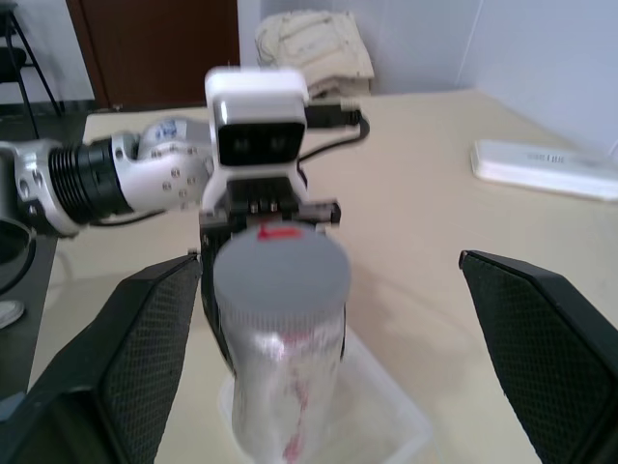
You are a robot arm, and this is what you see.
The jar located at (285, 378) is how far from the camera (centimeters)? 12.8 cm.
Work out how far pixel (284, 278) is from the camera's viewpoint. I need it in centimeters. Looks like 12.6 cm.
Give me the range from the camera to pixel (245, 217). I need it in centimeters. It's about 20.4 cm away.
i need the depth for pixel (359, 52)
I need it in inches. Maybe 44.4 in.
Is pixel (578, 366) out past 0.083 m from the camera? No
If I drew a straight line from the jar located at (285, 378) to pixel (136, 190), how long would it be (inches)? I get 7.5 in.
